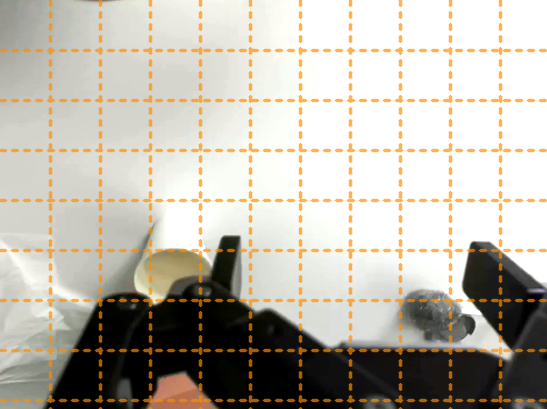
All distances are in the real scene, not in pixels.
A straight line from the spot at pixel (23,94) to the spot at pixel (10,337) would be 324 millimeters long.
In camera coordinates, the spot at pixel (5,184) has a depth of 499 millimeters.
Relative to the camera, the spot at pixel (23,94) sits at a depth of 459 millimeters.
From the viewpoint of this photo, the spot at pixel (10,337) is 559 millimeters away.
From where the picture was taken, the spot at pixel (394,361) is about 91 millimeters away.
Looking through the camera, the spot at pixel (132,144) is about 506 millimeters away.
